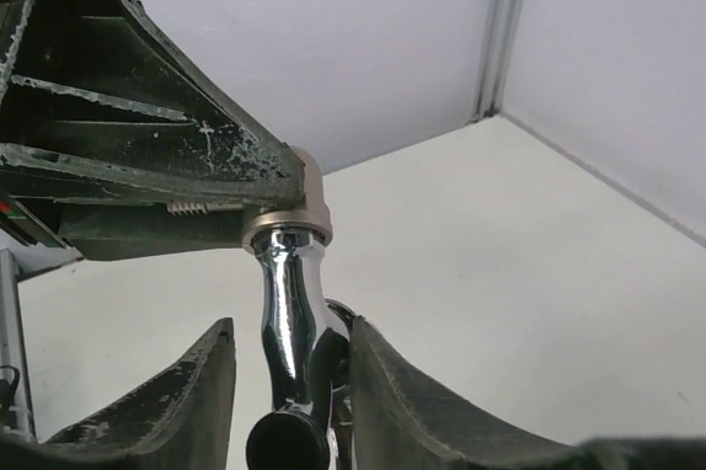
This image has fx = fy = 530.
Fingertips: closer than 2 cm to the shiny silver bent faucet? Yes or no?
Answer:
No
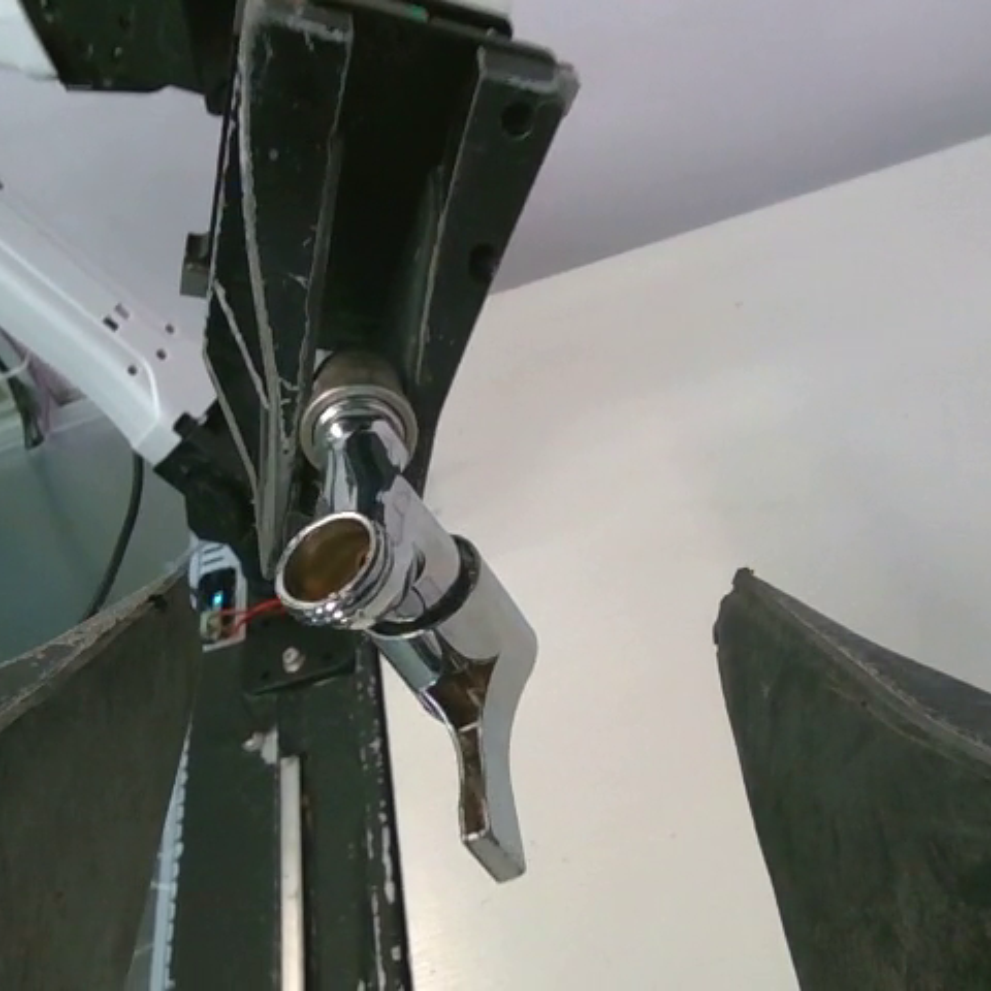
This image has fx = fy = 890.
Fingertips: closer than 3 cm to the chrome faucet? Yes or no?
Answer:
Yes
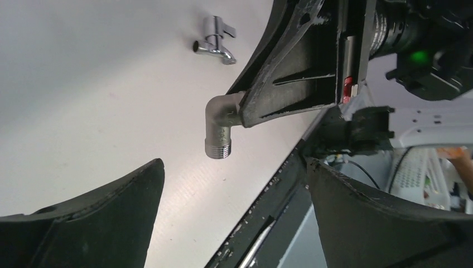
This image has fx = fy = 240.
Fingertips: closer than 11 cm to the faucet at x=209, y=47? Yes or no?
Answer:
No
